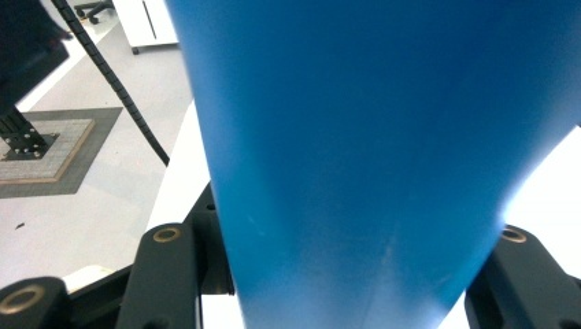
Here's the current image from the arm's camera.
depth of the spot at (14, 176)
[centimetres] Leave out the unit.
76.8
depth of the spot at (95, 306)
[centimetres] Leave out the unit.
6.4
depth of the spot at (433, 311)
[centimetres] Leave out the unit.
7.2
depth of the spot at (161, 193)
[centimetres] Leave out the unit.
32.8
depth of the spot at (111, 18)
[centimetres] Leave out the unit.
147.2
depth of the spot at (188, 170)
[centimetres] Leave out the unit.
35.3
